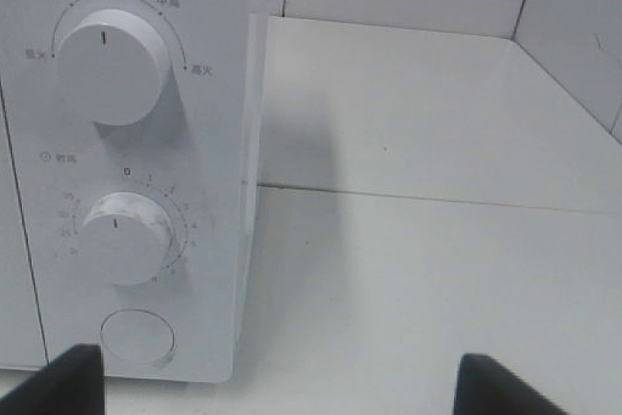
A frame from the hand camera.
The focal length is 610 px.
**What's nearer the camera in this picture, the timer dial or the round button? Reply in plain English.**
Comparing how far the timer dial and the round button are from the camera, the nearer is the timer dial.

**Tell me how far it is between the round button seen at (138, 338) and the timer dial seen at (122, 234). Roughly is fine. Reply in plain English.**
The vector from the round button to the timer dial has a length of 7 cm.

**Do you know how wide the round button is? Roughly is fine. Reply in plain English.**
In reality, the round button is 3 cm wide.

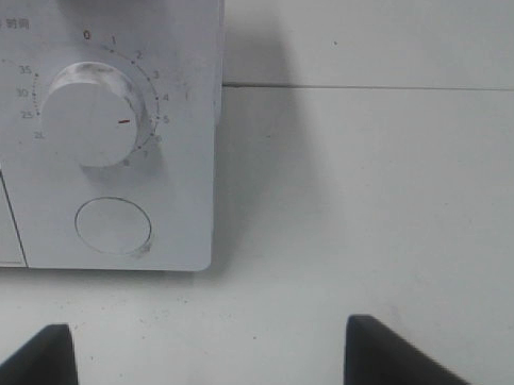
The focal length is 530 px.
**Do you know how wide the round door button is? Roughly is fine. Reply in plain English.**
In reality, the round door button is 4 cm wide.

